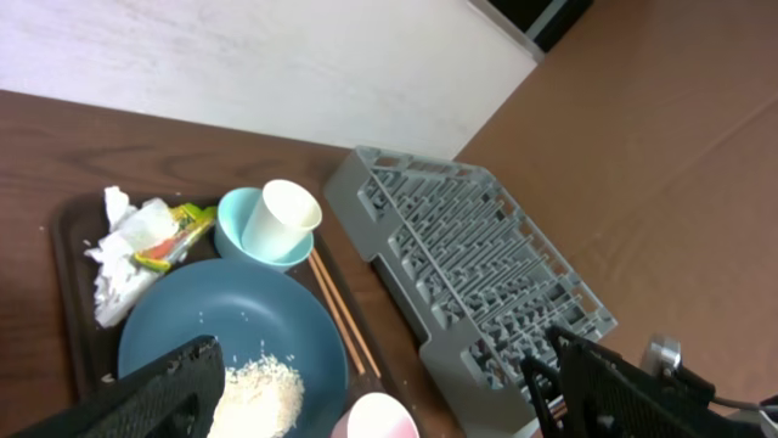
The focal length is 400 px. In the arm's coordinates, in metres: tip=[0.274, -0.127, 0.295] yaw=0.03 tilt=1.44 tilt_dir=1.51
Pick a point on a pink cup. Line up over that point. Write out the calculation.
Pink cup: at (377, 419)
Going straight down, the gripper lands: below the picture
Offset right in the picture ≈ 0.147 m
Offset up in the picture ≈ 0.131 m
Picture right, in the arm's axes = (cos(yaw), sin(yaw)) = (cos(0.03), sin(0.03)) = (1.000, 0.030)
Picture up, in the arm's axes = (-sin(yaw), cos(yaw)) = (-0.030, 1.000)
Move = offset right × picture right + offset up × picture up = 0.147 × (1.000, 0.030) + 0.131 × (-0.030, 1.000) = (0.143, 0.135) m
Goal = tip + move = (0.274, -0.127) + (0.143, 0.135) = (0.417, 0.008) m
Distance to move = √(0.143² + 0.135²) = 0.197 m
Lined up before moving (within 0.02 m)? 0.197 ≥ 0.02, so no
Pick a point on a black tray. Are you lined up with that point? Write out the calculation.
Black tray: at (79, 224)
Going straight down, the gripper lands: below the picture
Offset right in the picture ≈ -0.166 m
Offset up in the picture ≈ 0.249 m
Picture right, in the arm's axes = (cos(yaw), sin(yaw)) = (cos(0.03), sin(0.03)) = (1.000, 0.030)
Picture up, in the arm's axes = (-sin(yaw), cos(yaw)) = (-0.030, 1.000)
Move = offset right × picture right + offset up × picture up = -0.166 × (1.000, 0.030) + 0.249 × (-0.030, 1.000) = (-0.173, 0.244) m
Goal = tip + move = (0.274, -0.127) + (-0.173, 0.244) = (0.101, 0.117) m
Distance to move = √((-0.173)² + 0.244²) = 0.299 m
Lined up (within 0.02 m)? 0.299 ≥ 0.02, so no
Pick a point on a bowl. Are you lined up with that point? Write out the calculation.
Bowl: at (231, 299)
Going straight down, the gripper lands: below the picture
Offset right in the picture ≈ -0.007 m
Offset up in the picture ≈ 0.231 m
Picture right, in the arm's axes = (cos(yaw), sin(yaw)) = (cos(0.03), sin(0.03)) = (1.000, 0.030)
Picture up, in the arm's axes = (-sin(yaw), cos(yaw)) = (-0.030, 1.000)
Move = offset right × picture right + offset up × picture up = -0.007 × (1.000, 0.030) + 0.231 × (-0.030, 1.000) = (-0.014, 0.231) m
Goal = tip + move = (0.274, -0.127) + (-0.014, 0.231) = (0.260, 0.104) m
Distance to move = √((-0.014)² + 0.231²) = 0.231 m
Lined up (within 0.02 m)? 0.231 ≥ 0.02, so no
